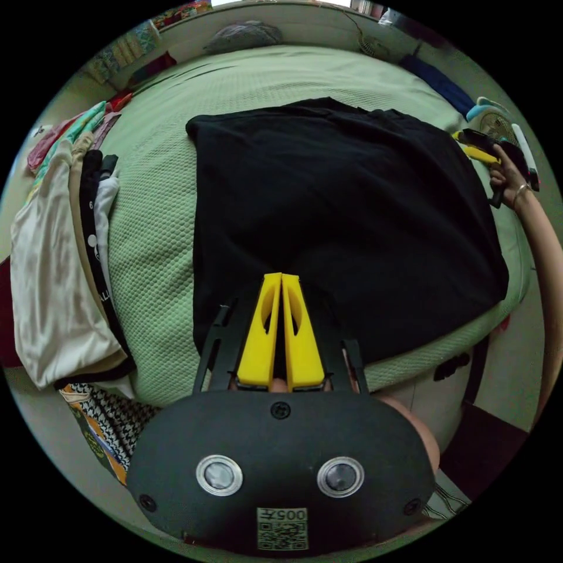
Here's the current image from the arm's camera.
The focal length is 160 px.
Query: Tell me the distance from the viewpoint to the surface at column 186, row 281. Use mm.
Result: About 154 mm
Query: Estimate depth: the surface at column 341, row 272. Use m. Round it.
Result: About 0.15 m
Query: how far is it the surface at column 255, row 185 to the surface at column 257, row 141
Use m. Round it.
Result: About 0.07 m
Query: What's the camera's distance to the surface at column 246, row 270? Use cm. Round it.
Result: About 15 cm
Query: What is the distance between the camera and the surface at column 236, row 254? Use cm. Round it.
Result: About 15 cm
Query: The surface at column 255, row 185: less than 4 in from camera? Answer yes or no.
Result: No
